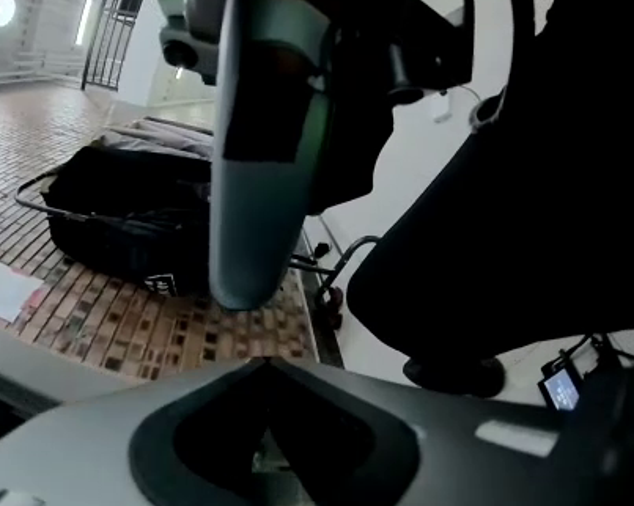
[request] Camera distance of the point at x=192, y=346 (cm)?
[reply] 68.9 cm
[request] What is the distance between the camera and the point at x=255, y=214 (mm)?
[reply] 88 mm
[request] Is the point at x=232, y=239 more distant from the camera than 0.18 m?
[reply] No
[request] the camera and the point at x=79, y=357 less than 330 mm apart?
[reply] No
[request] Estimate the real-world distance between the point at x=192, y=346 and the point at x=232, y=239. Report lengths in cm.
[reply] 77.4 cm
